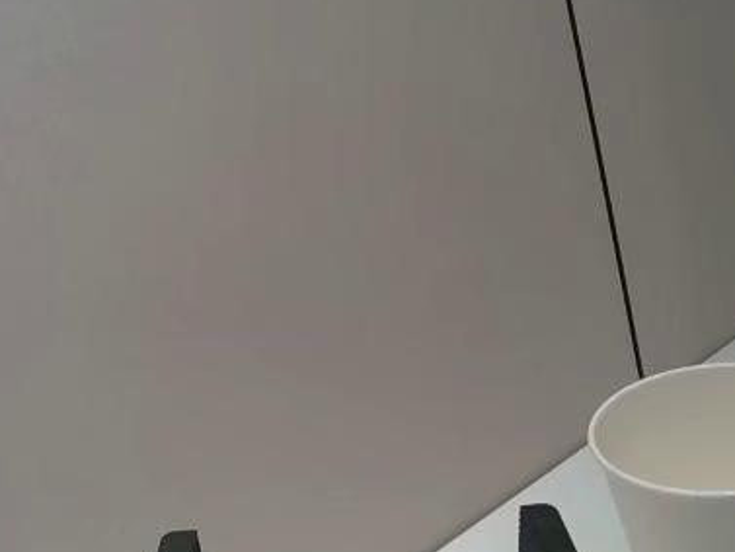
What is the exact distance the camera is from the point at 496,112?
0.421 m

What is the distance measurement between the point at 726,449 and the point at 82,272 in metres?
0.266

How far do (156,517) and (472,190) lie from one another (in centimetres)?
22.9

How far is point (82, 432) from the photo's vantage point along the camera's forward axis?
30.7 centimetres

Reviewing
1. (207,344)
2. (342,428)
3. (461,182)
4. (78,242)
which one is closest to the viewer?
(78,242)

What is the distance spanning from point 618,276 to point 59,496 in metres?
0.350

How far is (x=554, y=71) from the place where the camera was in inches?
17.42

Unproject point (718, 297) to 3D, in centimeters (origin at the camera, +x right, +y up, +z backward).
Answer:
(24.7, -1.5, -55.1)

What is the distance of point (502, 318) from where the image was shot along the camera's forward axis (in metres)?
0.436

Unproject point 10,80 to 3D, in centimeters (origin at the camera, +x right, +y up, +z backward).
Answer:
(-13.4, 7.3, -28.2)

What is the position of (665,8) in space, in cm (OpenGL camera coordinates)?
(18.5, 16.6, -48.8)

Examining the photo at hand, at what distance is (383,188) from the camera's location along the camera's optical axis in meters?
0.383

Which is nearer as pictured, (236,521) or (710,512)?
(710,512)

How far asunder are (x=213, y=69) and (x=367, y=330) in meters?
0.145

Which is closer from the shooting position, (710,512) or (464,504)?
(710,512)

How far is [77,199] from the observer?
29.9 cm

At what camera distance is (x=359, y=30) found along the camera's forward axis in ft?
1.205

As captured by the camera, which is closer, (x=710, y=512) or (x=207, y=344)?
(x=710, y=512)

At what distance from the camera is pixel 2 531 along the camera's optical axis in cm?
29.2

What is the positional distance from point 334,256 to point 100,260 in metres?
0.112

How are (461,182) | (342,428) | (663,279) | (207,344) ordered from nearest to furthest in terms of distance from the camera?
(207,344), (342,428), (461,182), (663,279)

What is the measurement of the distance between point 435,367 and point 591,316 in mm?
124

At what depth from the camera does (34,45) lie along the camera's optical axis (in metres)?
0.286
